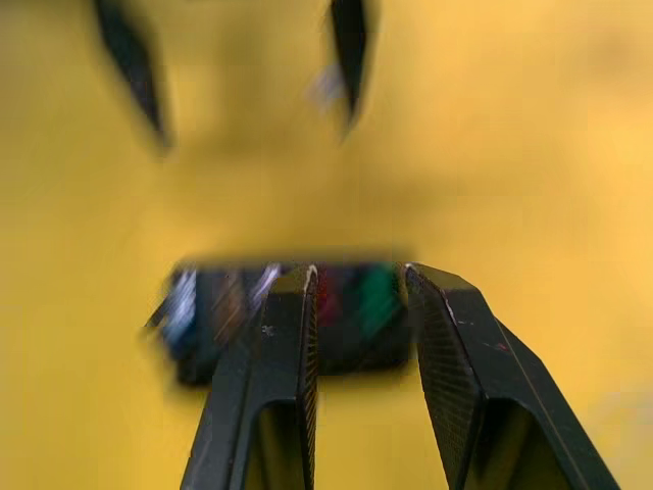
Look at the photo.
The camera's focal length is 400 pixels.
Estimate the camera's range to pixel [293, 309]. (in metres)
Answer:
0.073 m
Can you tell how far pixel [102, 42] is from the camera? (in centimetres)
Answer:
15.7 cm
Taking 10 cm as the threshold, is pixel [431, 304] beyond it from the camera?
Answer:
No
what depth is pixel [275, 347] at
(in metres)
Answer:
0.066 m
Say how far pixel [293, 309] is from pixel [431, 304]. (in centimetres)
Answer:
2.7 cm
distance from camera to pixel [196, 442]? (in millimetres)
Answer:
56 mm
